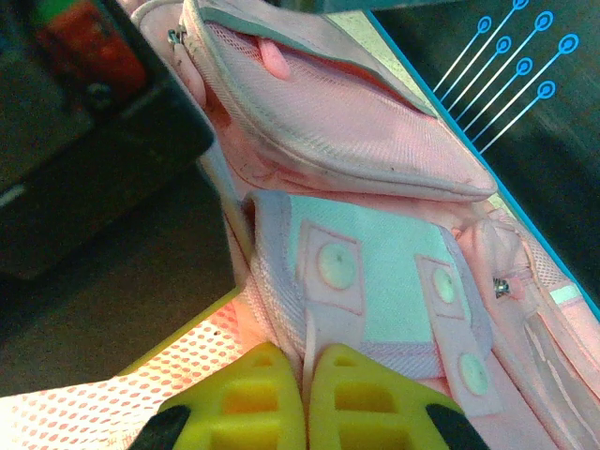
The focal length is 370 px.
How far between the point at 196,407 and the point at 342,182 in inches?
3.83

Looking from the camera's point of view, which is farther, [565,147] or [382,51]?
[382,51]

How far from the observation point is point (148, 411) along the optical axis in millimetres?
101

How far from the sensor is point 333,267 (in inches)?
4.28

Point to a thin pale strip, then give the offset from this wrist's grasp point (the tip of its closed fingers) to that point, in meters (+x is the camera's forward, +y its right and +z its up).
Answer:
[307,333], offset (-0.004, 0.000, 0.009)

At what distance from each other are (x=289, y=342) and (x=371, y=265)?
4.7cm

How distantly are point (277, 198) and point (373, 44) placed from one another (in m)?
0.476

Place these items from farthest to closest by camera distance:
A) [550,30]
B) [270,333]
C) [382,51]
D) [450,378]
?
[382,51] > [550,30] > [450,378] > [270,333]

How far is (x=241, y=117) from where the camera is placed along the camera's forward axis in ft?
0.417

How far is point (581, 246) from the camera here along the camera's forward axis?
380 mm

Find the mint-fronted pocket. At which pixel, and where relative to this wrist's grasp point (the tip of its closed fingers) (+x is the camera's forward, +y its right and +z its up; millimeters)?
(375,272), offset (30, 23, 20)

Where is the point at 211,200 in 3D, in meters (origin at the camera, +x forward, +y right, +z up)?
(0.061, -0.015, 0.005)

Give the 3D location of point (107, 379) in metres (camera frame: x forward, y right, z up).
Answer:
(0.081, -0.043, -0.034)

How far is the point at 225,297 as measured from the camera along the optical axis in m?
0.086

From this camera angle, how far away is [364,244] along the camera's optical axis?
0.407 feet

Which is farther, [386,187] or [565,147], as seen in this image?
[565,147]

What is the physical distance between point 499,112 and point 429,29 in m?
0.158

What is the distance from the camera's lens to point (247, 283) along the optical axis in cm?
9.2

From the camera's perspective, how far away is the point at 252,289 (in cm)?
9.1
